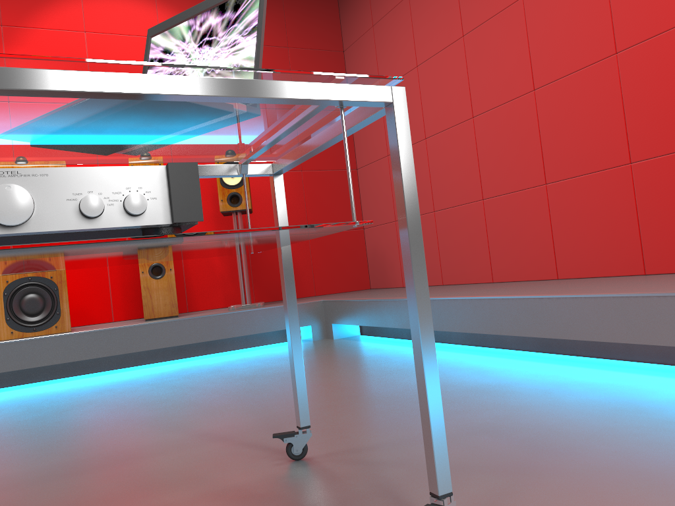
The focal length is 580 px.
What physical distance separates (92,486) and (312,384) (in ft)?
3.39

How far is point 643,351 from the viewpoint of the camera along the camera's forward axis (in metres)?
1.96

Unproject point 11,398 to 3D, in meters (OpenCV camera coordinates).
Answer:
(-1.51, 0.68, 2.71)

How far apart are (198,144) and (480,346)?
194 cm

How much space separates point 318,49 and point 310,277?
187cm

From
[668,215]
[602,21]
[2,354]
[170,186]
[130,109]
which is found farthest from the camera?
[2,354]

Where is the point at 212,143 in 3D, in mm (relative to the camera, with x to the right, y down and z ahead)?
(-241, -211, 1129)

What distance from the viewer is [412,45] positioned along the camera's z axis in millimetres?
4012

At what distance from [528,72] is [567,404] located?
2106 mm

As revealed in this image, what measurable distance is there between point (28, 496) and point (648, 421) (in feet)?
4.54

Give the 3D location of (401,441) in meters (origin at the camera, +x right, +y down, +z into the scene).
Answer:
(0.15, 0.44, 1.38)

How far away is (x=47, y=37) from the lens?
391 cm

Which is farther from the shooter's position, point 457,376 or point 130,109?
point 457,376

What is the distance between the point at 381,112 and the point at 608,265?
2.22 m

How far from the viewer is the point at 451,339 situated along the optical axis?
2.90m

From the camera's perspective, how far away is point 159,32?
1.22 metres

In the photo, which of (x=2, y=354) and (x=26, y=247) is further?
(x=2, y=354)

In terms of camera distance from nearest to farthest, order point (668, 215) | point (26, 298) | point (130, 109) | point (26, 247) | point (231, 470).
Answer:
point (26, 247) → point (130, 109) → point (231, 470) → point (668, 215) → point (26, 298)

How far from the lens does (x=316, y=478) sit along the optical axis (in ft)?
3.90

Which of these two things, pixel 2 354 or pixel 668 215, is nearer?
pixel 668 215

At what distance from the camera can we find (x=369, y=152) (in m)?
4.65

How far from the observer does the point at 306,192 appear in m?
4.64

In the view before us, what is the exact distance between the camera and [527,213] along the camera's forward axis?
125 inches
